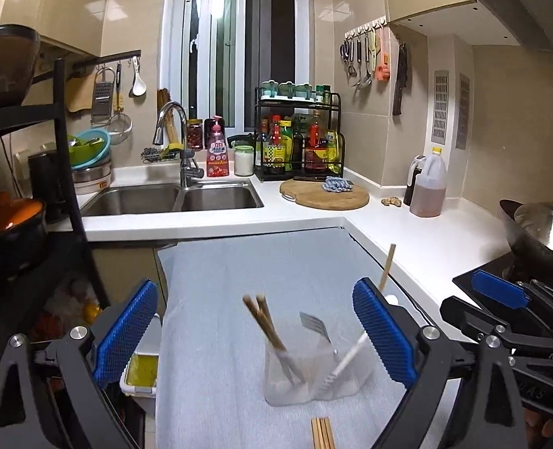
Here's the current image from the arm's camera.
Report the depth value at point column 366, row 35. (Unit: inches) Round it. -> 30 in
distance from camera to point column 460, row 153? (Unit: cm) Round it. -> 78 cm
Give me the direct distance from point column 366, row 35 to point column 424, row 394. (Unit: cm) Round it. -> 113 cm
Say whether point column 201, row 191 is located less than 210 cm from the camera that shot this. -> Yes
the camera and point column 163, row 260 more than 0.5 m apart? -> Yes
